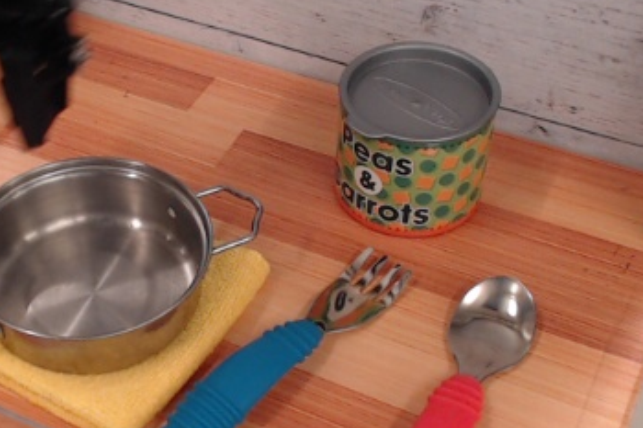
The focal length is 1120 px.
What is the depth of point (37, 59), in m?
0.379
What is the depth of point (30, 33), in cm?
37.7
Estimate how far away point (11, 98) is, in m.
0.395
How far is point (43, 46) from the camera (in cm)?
38.0
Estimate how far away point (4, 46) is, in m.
0.389
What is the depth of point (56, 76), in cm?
39.5
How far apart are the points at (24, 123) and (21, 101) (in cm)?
1.3
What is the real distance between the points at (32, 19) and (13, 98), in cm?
3.6
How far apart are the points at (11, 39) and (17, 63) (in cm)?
1.4
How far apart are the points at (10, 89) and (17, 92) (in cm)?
0.3
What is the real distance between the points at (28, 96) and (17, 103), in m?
0.008
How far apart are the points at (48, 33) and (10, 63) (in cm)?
1.7
